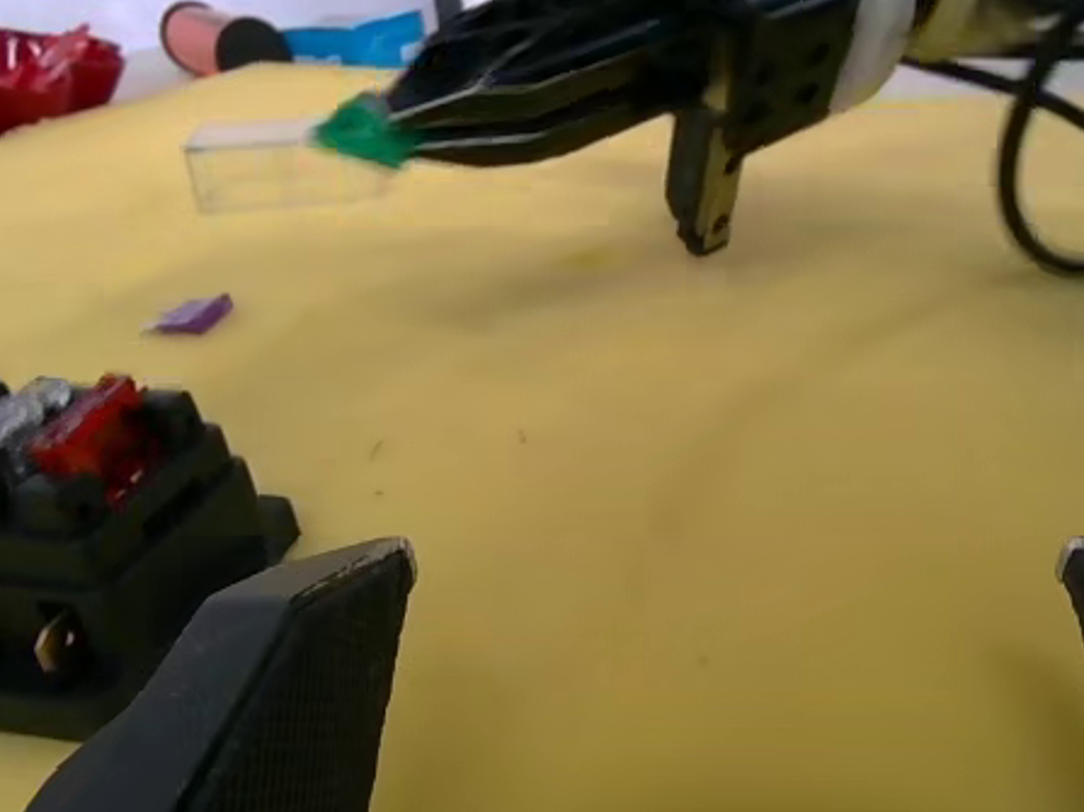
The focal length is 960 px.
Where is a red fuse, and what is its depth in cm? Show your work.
Pixel: (95, 437)
Edges: (70, 408), (141, 479)
Apparent size = sqrt((141 - 70)**2 + (479 - 408)**2) = 100 px
Physical size ~ 1.3 cm
Distance = focal length * physical size / apparent size = 960 * 1.3 / 100 = 12.5 cm
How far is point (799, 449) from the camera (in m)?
0.18
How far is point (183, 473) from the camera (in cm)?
14.0
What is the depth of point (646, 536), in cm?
16.0
